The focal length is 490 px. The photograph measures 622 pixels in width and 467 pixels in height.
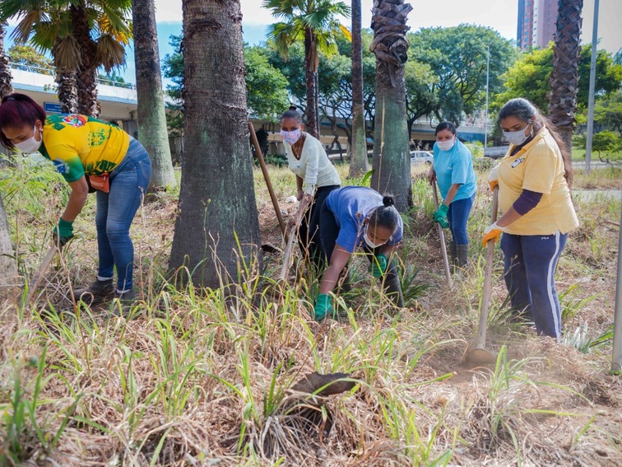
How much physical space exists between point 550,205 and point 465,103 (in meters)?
35.6

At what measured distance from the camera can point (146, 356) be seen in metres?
2.28

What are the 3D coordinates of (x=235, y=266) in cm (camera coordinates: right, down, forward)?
(-52, 23, 336)

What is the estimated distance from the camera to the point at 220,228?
3318 mm

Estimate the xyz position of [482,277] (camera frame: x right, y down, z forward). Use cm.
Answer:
(138, 35, 390)

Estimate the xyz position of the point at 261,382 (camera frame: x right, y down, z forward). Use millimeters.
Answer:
(-214, 641, 2096)

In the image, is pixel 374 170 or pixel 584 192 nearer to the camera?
pixel 374 170

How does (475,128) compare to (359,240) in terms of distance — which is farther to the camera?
(475,128)

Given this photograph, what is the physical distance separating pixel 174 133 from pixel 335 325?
2612 centimetres

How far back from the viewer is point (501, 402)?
221 centimetres

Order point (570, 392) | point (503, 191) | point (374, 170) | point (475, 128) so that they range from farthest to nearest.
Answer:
point (475, 128) → point (374, 170) → point (503, 191) → point (570, 392)

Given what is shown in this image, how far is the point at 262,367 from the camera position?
2.18m

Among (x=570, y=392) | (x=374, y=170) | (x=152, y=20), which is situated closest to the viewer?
(x=570, y=392)

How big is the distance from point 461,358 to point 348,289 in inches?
41.4

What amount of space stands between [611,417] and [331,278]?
153 centimetres

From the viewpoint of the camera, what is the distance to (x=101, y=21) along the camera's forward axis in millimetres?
10665

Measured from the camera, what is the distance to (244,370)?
193cm

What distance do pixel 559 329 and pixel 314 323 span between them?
1.56 meters

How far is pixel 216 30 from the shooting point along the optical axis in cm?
316

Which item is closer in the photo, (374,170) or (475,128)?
(374,170)

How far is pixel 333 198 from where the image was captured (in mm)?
3374

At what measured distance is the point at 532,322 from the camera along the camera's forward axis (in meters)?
3.25

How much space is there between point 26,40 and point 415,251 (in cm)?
992
